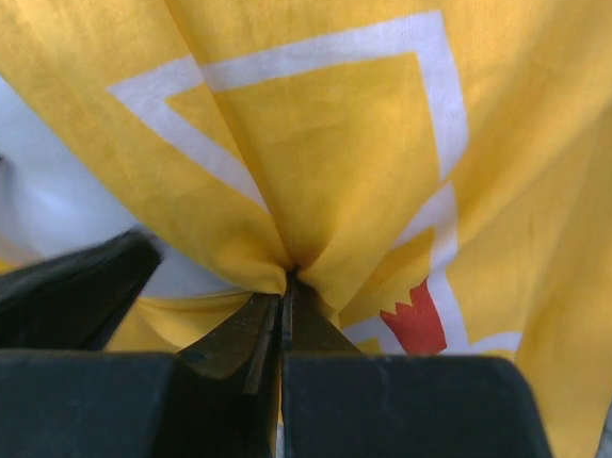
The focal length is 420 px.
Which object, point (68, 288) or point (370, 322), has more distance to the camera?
Point (370, 322).
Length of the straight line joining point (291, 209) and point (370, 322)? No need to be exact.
5 cm.
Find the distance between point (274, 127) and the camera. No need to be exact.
10 cm.
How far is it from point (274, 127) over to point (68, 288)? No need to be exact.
6 cm.
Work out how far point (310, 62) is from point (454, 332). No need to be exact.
9 cm.
